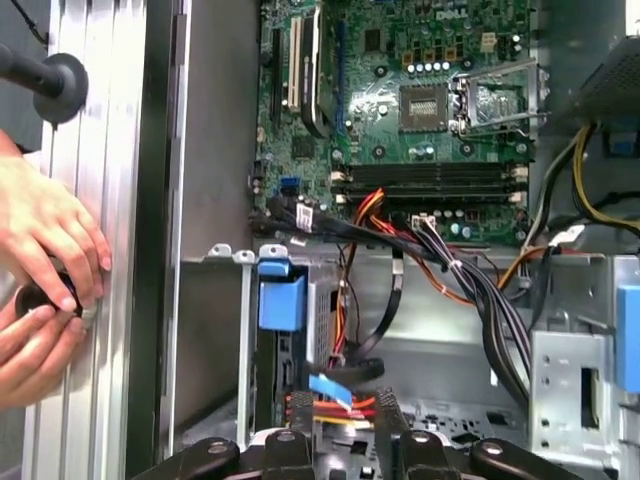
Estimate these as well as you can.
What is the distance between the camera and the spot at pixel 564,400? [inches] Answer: Maybe 7.3 inches.
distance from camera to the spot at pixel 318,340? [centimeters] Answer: Roughly 24.6 centimeters.
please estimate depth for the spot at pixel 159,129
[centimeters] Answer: Somewhere near 23.2 centimeters.
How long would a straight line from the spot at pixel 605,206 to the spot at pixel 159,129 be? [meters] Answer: approx 0.338 meters
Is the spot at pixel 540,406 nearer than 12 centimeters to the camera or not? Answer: no
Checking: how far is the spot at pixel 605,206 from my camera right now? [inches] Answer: Looks like 12.5 inches.
